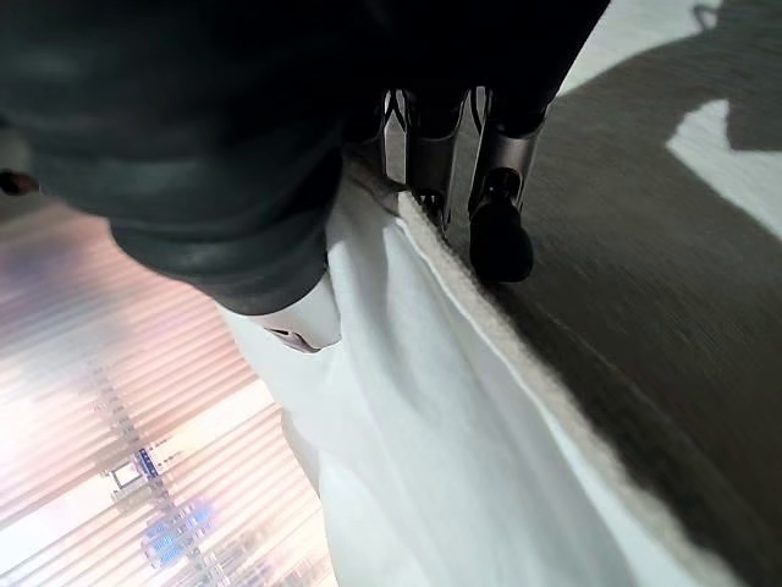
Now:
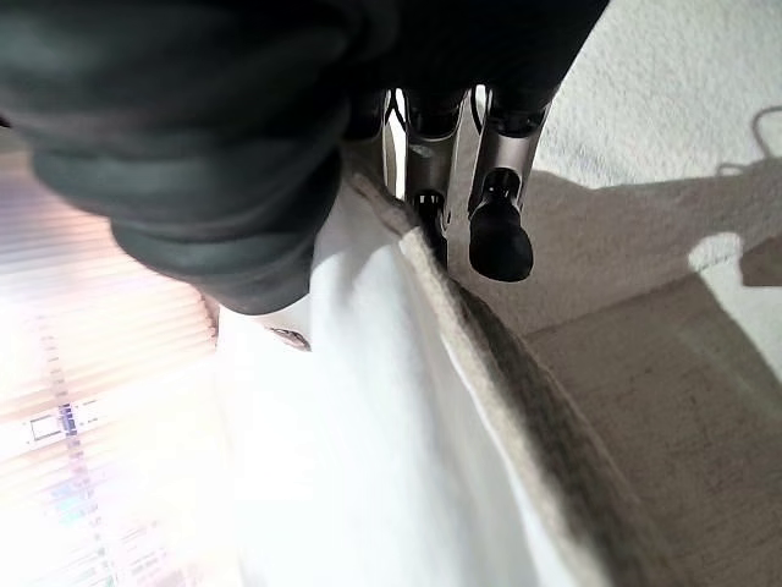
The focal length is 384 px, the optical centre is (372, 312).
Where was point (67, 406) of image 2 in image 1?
[143, 450]
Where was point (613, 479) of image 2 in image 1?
on the gripper
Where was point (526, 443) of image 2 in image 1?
moved
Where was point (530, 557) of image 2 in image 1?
on the gripper
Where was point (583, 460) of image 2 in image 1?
on the gripper
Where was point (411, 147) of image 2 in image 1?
on the gripper
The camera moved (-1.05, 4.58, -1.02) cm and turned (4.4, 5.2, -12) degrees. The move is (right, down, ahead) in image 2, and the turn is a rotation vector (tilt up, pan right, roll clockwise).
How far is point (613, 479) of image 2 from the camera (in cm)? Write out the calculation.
Match in image 1: it moves with the camera, so can't triangulate
Estimated depth ≈ 7.8 cm
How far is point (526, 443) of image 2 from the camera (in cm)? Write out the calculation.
Match in image 1: it moved, so can't triangulate
Estimated depth ≈ 7.4 cm
